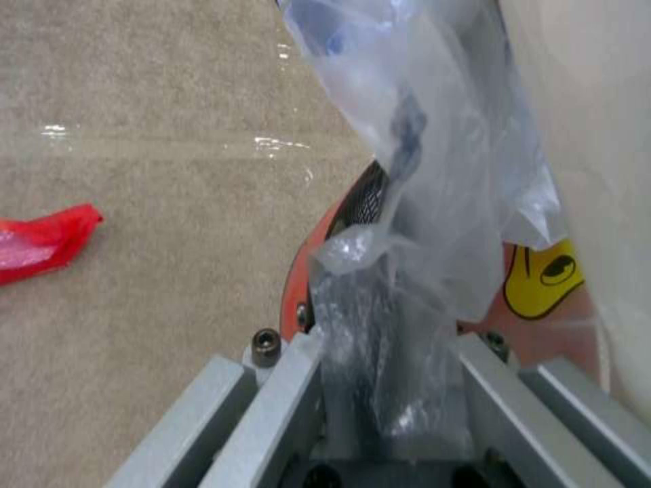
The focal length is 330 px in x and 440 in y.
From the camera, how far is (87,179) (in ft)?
1.431

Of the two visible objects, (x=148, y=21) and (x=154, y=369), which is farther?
(x=148, y=21)

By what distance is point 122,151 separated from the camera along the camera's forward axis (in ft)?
1.529

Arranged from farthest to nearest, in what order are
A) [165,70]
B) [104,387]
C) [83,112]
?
[165,70]
[83,112]
[104,387]

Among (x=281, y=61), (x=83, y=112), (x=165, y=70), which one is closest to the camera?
(x=83, y=112)

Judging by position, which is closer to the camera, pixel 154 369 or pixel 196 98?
pixel 154 369

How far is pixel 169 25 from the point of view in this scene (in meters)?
0.564

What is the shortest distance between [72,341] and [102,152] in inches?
7.76

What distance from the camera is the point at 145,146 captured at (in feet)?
1.575

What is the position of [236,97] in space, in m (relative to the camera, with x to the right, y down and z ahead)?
(-0.148, -0.184, 0.561)

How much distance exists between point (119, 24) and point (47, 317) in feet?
1.194

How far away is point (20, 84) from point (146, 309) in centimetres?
29.4

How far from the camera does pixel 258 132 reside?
0.553 metres

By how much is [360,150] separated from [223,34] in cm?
29.2

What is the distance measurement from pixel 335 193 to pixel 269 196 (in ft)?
0.377

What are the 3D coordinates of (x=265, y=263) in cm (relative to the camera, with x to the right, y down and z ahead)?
(-8.4, 2.3, 48.2)

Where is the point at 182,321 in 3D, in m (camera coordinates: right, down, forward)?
(-0.179, 0.075, 0.420)

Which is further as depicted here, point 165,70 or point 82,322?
point 165,70

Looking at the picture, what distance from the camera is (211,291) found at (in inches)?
17.51

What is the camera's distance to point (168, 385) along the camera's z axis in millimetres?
390

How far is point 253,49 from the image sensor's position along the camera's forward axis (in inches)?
23.98

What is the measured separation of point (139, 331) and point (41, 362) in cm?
9.4

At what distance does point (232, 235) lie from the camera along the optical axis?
479 mm
